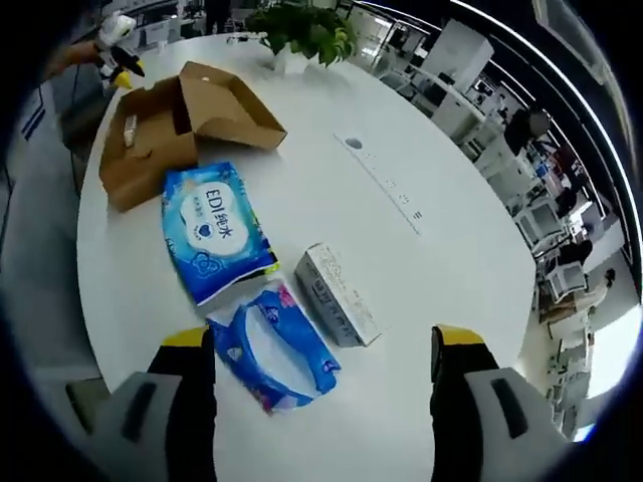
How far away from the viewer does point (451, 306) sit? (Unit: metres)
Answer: About 0.312 m.
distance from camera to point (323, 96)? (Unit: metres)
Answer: Its depth is about 0.534 m.
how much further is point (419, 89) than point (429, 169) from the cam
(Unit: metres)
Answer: 2.779 m behind.
